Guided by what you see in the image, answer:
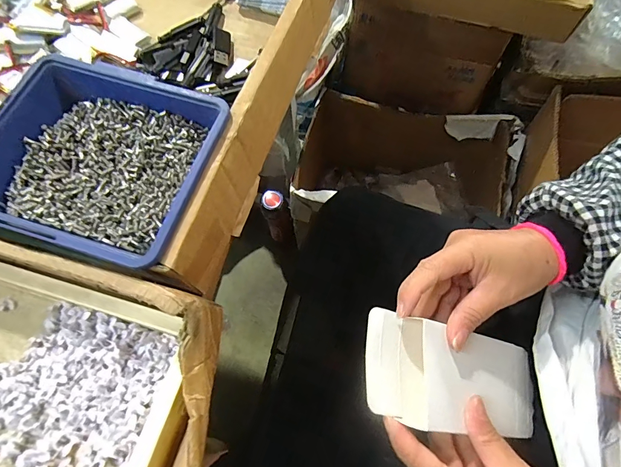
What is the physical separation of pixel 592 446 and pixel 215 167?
330mm

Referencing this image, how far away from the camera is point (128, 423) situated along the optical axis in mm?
198

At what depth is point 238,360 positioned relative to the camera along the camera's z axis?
937 millimetres

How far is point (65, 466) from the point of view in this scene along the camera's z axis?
0.20m

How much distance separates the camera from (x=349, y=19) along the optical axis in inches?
28.80

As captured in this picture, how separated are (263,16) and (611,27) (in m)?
0.60

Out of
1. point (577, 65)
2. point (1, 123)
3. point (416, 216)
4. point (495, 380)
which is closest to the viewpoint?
point (1, 123)

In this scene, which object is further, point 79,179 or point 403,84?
point 403,84

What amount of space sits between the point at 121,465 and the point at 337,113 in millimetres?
753

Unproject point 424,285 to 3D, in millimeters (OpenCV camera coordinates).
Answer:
(79, 36, 251)

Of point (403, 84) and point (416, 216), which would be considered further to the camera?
point (403, 84)

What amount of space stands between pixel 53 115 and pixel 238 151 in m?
0.14

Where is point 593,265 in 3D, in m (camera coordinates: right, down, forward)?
(0.200, 0.022, 0.254)

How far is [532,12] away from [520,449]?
0.57 meters

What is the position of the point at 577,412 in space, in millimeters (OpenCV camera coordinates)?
(202, 135, 272)

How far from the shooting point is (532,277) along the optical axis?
262 millimetres

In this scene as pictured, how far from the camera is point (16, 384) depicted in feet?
0.69

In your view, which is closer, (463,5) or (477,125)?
(463,5)

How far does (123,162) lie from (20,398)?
0.505ft

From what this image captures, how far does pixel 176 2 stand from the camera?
36.0 centimetres

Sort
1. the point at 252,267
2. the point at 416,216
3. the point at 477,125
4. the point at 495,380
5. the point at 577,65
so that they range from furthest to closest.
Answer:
1. the point at 252,267
2. the point at 477,125
3. the point at 577,65
4. the point at 416,216
5. the point at 495,380

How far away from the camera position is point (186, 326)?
19.5cm

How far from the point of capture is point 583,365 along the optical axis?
286mm
